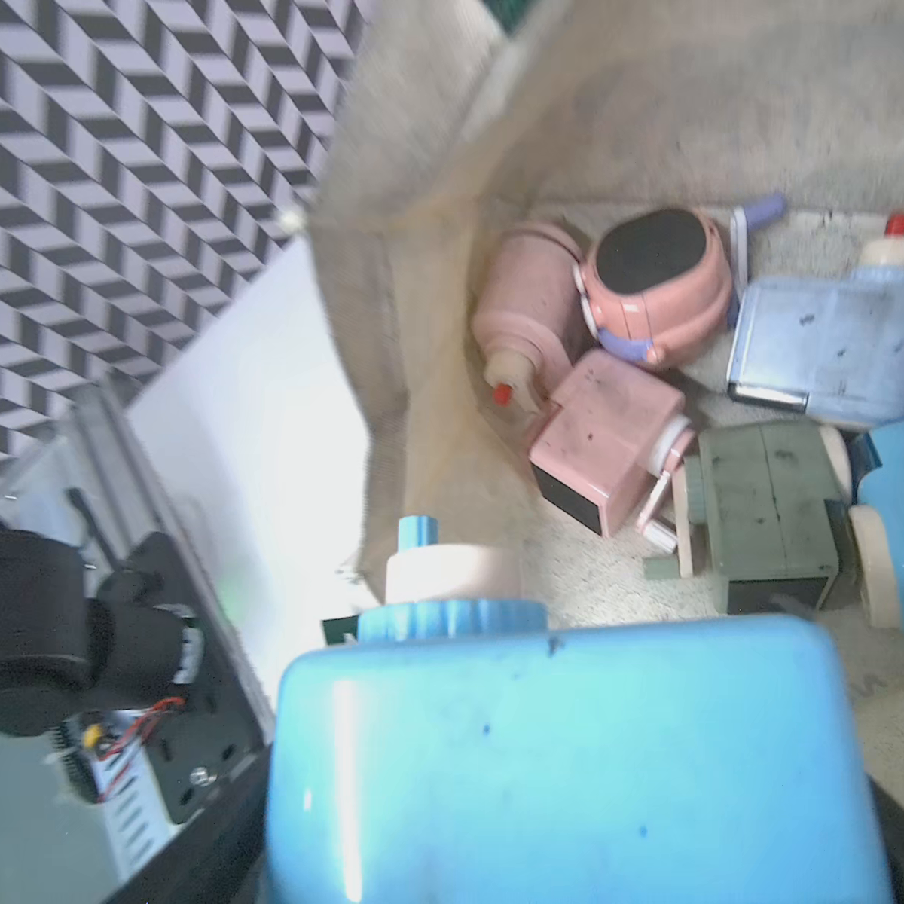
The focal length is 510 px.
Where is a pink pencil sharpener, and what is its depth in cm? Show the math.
Location: (616, 435)
Edge pixels: (552, 403), (659, 477)
Apparent span = sqrt((659 - 552)^2 + (477 - 403)^2) = 130 px
Real span ≈ 6.1 cm
Depth = focal length * real span / apparent span = 510 * 6.1 / 130 = 23.9 cm
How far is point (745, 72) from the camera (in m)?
0.205
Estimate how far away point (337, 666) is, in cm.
6.8
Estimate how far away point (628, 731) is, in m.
0.063
